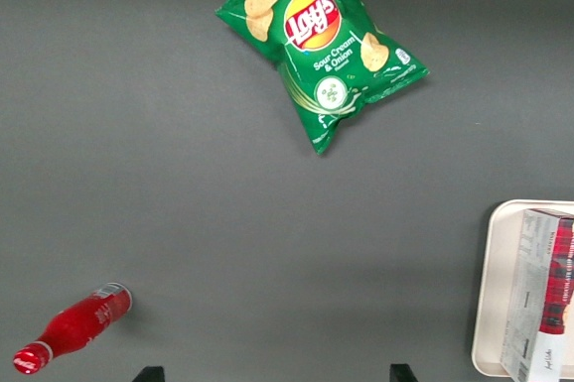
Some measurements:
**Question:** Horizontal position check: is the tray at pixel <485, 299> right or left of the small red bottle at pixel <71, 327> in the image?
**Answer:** Right.

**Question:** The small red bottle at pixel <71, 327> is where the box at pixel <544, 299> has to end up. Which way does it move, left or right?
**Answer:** Left.

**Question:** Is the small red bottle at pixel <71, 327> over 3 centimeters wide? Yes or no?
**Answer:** Yes.

